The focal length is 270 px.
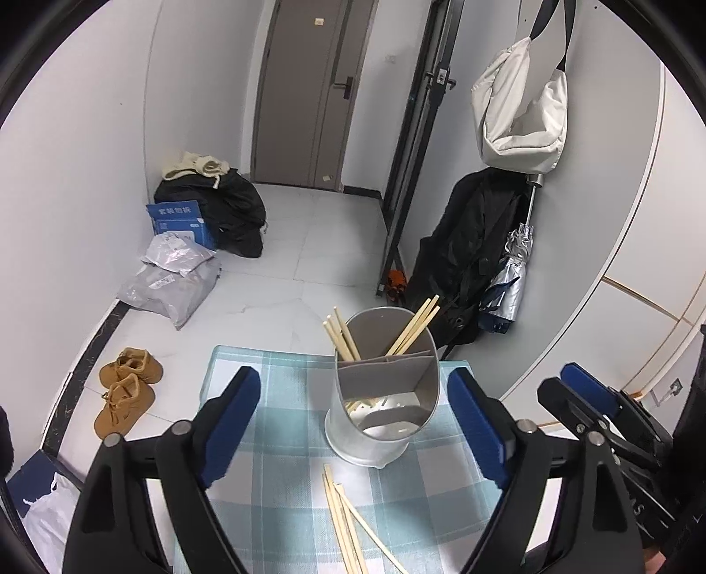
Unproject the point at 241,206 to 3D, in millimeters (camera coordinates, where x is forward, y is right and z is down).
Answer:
(1155, -526, -447)

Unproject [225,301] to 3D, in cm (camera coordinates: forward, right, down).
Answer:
(107.0, -54.1, 0.2)

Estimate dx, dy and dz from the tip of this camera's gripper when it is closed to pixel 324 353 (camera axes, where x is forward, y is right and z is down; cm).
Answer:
(84.0, -10.0, 15.5)

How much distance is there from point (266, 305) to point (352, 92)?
6.311 ft

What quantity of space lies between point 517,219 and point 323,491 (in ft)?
1.859

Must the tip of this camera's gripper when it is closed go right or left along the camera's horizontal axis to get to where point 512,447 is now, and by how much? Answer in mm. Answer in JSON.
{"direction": "right", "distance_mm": 48}

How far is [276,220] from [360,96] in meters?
1.307

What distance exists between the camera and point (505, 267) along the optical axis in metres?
0.458

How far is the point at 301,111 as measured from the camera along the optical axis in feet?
6.222

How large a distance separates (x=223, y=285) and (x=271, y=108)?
69.21 inches

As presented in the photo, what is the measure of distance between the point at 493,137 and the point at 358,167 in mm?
2121

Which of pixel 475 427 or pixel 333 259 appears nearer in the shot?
pixel 475 427

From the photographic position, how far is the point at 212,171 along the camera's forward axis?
1.036 m

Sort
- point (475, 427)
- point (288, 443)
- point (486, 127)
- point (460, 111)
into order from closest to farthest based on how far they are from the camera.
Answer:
1. point (475, 427)
2. point (288, 443)
3. point (486, 127)
4. point (460, 111)

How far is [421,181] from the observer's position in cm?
117.1

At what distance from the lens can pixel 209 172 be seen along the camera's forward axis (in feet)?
3.370

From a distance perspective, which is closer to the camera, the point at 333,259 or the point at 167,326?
the point at 167,326

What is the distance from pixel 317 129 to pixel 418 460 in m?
2.439

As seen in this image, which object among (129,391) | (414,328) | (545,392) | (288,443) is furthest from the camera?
(129,391)

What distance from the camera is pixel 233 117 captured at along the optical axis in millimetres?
1622

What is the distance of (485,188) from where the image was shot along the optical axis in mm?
452

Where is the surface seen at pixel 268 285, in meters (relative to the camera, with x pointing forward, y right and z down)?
(1.202, -0.384, -0.070)

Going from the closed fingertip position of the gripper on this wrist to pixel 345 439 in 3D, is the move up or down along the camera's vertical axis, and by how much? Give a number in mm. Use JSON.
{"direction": "down", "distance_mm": 118}

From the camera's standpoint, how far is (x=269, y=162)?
2.198m

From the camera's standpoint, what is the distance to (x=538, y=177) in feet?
1.323

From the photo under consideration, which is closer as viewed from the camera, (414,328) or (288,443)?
(414,328)

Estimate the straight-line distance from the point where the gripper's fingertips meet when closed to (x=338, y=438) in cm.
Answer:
20.2
